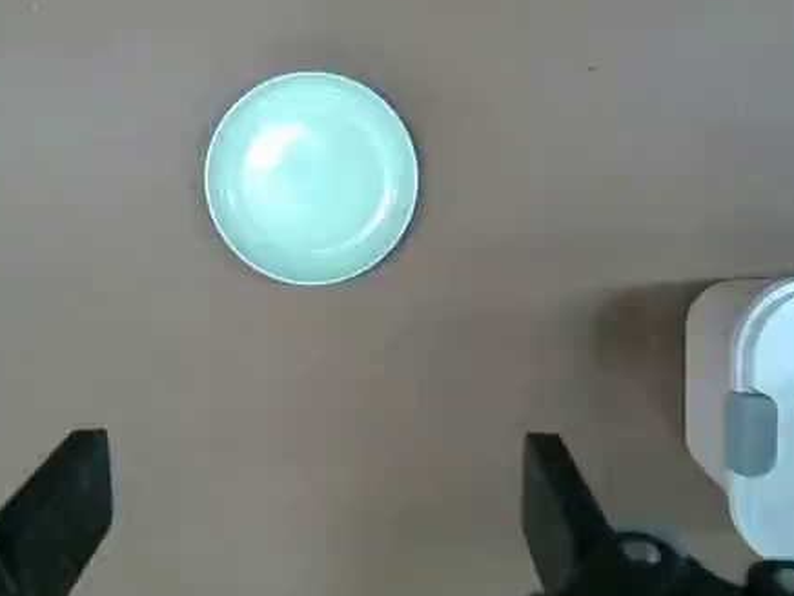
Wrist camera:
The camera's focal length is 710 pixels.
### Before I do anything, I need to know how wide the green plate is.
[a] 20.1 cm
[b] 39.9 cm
a

